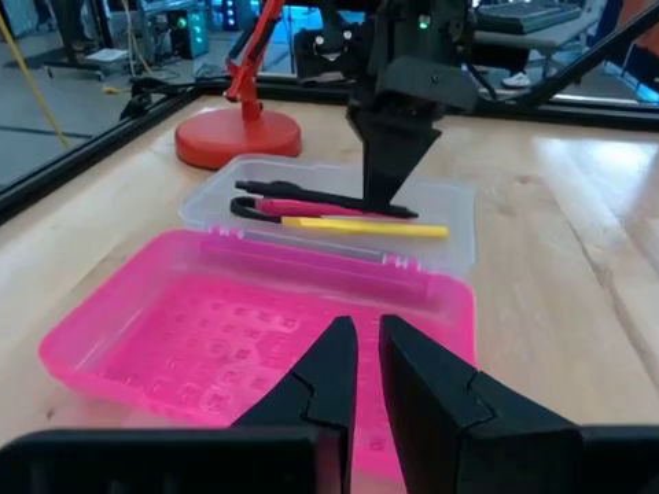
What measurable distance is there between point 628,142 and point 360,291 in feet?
1.712

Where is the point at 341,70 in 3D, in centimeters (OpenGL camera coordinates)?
(0.8, 12.5, -31.5)

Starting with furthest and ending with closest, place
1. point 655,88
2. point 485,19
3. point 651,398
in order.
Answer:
point 655,88, point 485,19, point 651,398

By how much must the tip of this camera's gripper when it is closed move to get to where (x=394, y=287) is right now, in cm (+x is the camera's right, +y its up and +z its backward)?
(3.7, -0.8, -20.1)

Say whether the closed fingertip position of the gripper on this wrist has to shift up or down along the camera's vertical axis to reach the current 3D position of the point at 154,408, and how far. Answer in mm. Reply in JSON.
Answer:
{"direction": "down", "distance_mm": 65}

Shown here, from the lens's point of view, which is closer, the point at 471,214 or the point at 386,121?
the point at 386,121

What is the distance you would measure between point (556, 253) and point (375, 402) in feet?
0.750

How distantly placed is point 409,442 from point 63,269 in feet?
1.133

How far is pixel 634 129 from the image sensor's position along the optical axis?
65.9 cm

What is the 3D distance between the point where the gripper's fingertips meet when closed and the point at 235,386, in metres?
0.176

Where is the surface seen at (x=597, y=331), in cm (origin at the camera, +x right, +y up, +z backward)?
(18.5, -5.8, -30.6)

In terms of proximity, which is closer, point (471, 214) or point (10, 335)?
point (10, 335)

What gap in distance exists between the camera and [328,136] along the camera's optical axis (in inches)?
23.50

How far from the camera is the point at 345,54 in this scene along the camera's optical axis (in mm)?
312

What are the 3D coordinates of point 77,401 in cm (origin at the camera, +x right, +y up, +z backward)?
(-14.3, -8.8, -24.8)

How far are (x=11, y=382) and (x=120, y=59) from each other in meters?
4.370

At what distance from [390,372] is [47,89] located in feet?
14.830

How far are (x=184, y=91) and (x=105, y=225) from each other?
37.2 centimetres

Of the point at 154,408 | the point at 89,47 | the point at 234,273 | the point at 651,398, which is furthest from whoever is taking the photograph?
the point at 89,47

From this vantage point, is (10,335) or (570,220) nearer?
(10,335)

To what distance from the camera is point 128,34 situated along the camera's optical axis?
13.036ft

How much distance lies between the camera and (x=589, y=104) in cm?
69.7

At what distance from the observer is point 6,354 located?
27.7 cm

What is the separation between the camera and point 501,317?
1.033ft

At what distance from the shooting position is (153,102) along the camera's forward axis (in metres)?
0.640

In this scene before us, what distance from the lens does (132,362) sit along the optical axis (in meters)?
0.266

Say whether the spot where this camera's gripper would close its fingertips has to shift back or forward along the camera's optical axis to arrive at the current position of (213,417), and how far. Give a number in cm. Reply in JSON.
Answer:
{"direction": "forward", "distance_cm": 11.7}
